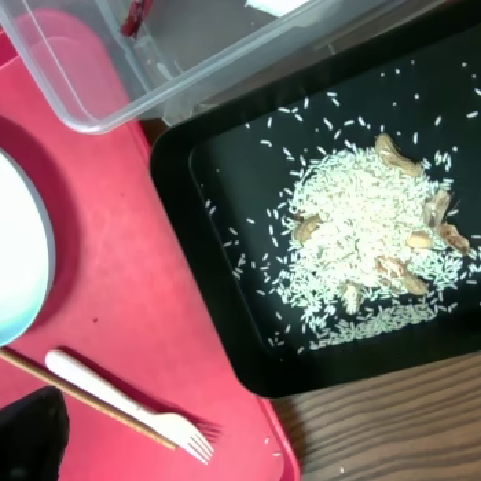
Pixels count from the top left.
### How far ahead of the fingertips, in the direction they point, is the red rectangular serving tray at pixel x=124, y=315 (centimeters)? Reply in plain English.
Depth-wise, along the approach, the red rectangular serving tray at pixel x=124, y=315 lies in front of the fingers by 22.0 centimeters.

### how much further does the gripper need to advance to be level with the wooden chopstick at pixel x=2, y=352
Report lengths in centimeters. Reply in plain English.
Only counting the approach direction, the wooden chopstick at pixel x=2, y=352 is forward of the fingertip plane by 22.8 centimeters.

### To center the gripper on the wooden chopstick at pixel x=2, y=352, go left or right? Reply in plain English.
The wooden chopstick at pixel x=2, y=352 is positioned to the gripper's left.

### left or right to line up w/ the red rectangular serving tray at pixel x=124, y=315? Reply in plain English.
Horizontally, the red rectangular serving tray at pixel x=124, y=315 is offset from the gripper to the left.

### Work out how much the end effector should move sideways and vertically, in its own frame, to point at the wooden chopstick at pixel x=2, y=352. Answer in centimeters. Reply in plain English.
The alignment correction needed for the wooden chopstick at pixel x=2, y=352 in gripper coordinates is 23.6 centimeters left and 16.5 centimeters down.

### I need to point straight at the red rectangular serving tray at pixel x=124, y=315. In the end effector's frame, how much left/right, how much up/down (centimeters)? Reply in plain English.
The sideways and vertical offset from the gripper's axis to the red rectangular serving tray at pixel x=124, y=315 is 12.3 centimeters left and 12.1 centimeters down.

